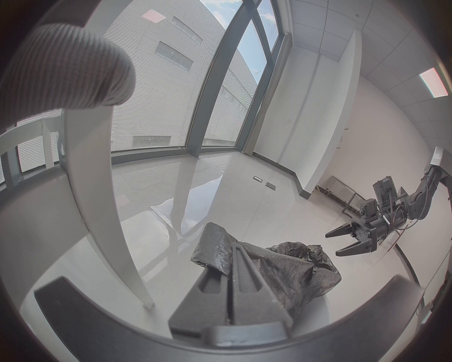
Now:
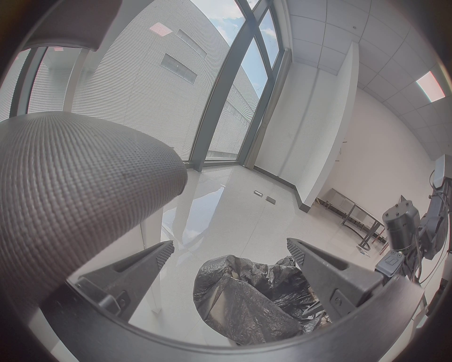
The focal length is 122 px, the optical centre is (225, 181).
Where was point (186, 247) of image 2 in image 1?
[185, 237]
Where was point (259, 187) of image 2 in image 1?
[258, 173]
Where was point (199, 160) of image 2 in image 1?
[195, 145]
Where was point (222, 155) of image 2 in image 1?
[220, 142]
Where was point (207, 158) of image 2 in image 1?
[204, 144]
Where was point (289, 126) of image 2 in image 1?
[288, 112]
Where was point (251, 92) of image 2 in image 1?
[248, 77]
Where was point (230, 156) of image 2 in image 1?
[228, 144]
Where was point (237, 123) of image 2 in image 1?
[235, 109]
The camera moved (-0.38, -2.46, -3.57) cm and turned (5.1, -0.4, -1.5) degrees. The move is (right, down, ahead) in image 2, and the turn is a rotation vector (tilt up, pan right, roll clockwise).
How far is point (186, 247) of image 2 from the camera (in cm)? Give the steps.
In image 1: (185, 237)
Lens distortion: too large to triangulate
Depth by eye ≈ 47.7 cm
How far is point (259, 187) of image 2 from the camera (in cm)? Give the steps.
In image 1: (258, 173)
Lens distortion: small
Corrected for the turn = (258, 173) rotated by (-5.1, 0.4, 1.5) degrees = (259, 185)
Shift in y = 185 − 187 = -2 px, too small to triangulate
Depth by eye ≈ 165.2 cm
